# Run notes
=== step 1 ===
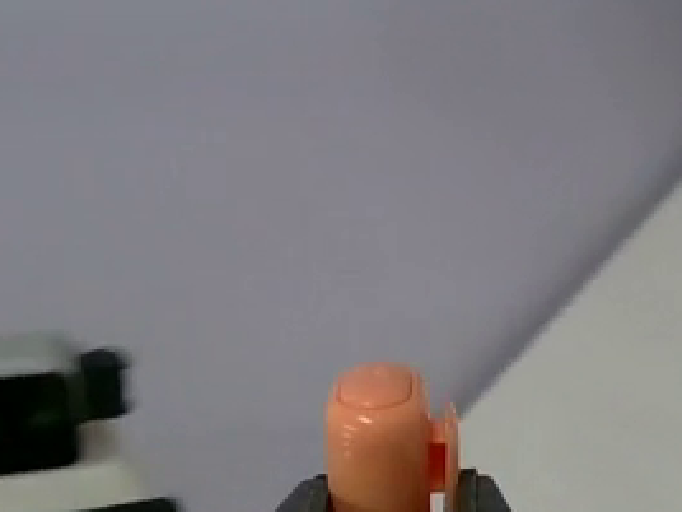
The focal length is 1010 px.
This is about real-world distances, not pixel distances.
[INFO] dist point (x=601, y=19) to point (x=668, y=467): 38cm
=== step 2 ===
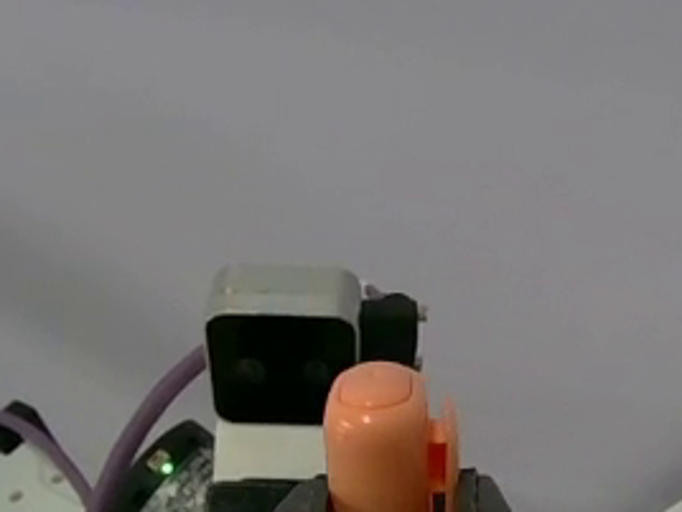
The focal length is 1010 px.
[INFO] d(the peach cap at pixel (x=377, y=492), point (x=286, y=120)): 58cm
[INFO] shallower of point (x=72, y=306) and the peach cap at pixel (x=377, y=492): the peach cap at pixel (x=377, y=492)
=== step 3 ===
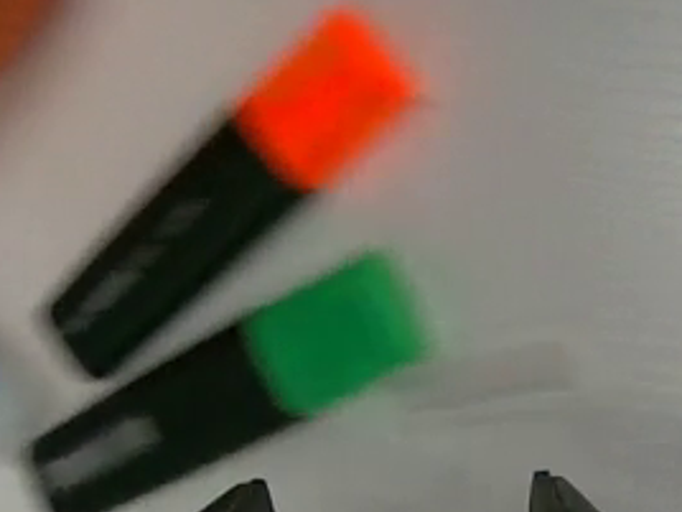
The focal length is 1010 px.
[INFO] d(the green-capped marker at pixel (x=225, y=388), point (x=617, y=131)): 10cm
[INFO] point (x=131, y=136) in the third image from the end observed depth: 74cm
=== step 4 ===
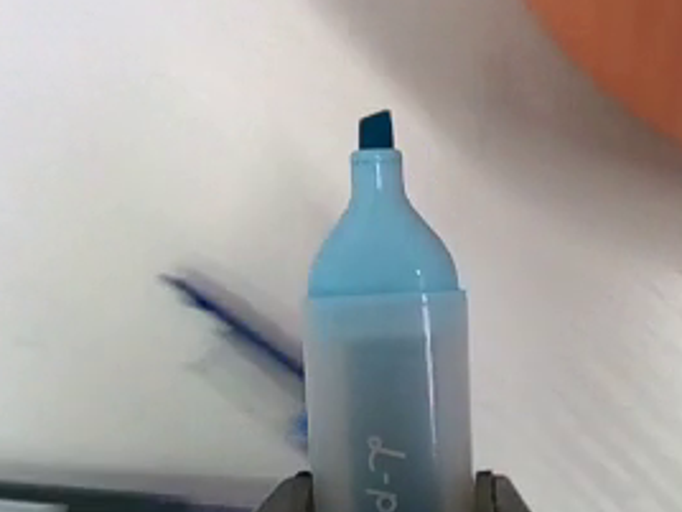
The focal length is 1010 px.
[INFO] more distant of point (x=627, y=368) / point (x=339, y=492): point (x=627, y=368)
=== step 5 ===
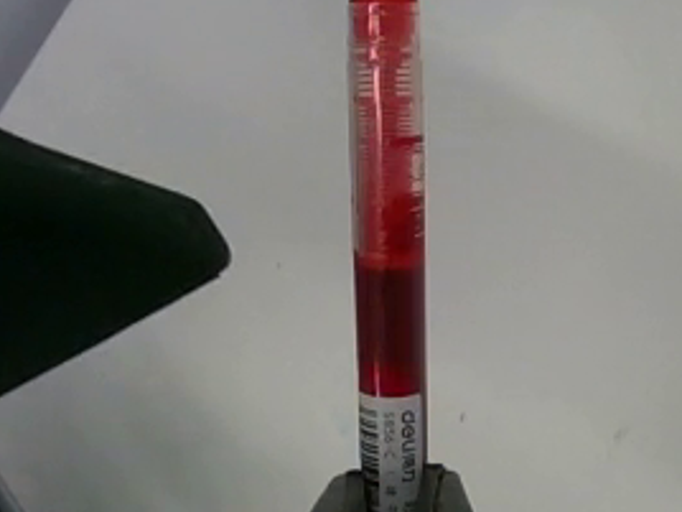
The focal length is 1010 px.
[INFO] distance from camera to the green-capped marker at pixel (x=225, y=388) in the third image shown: 22cm
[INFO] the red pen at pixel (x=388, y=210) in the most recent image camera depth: 12cm
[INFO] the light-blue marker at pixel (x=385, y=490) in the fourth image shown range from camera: 14cm
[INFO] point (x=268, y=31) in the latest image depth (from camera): 47cm
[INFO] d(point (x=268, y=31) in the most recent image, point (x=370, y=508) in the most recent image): 37cm
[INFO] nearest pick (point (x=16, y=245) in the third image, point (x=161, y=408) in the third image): point (x=161, y=408) in the third image
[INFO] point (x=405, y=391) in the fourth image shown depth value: 14cm
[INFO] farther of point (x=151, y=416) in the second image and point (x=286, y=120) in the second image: point (x=286, y=120) in the second image
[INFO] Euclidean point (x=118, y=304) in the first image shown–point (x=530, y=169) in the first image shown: 34cm
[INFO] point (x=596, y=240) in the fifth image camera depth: 33cm
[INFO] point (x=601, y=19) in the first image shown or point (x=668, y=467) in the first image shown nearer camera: point (x=668, y=467) in the first image shown
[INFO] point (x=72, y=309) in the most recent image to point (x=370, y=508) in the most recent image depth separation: 5cm
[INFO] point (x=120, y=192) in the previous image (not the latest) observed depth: 21cm
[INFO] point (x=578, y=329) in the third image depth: 21cm
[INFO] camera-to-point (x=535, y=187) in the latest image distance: 35cm
